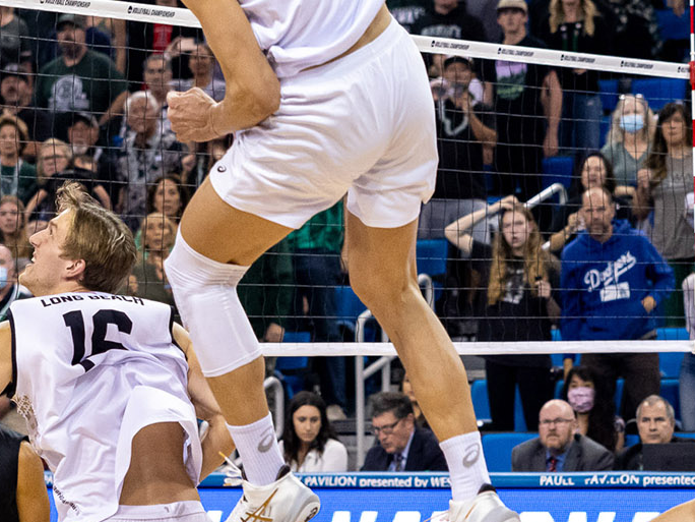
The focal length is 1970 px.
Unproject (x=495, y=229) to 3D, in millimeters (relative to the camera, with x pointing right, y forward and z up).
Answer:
(890, 12196, 193)

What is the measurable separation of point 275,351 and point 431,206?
12.2 feet

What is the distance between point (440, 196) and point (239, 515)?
7274 millimetres

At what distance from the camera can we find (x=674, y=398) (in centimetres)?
1355

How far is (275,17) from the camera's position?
18.2ft

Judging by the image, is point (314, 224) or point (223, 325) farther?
point (314, 224)

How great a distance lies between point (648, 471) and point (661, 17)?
598 cm

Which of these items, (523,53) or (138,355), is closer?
(138,355)

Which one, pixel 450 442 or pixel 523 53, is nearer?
pixel 450 442

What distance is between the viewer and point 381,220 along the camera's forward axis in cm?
576

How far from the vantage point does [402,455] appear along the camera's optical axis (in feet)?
41.4

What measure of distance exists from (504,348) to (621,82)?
599 centimetres

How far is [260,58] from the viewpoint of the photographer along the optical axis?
542cm

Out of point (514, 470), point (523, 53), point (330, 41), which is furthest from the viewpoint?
point (514, 470)

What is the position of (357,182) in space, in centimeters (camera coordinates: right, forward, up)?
(3, 573, 23)

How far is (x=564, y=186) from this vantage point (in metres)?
14.0

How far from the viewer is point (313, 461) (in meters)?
12.7

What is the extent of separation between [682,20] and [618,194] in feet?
13.7

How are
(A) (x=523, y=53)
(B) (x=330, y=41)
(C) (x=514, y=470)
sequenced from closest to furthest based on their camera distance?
(B) (x=330, y=41), (A) (x=523, y=53), (C) (x=514, y=470)

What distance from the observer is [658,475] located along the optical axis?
11.3m

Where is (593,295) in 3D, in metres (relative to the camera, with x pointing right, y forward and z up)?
(1.50, 12.43, -0.21)

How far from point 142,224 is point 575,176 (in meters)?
4.04

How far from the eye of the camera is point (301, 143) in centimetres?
547
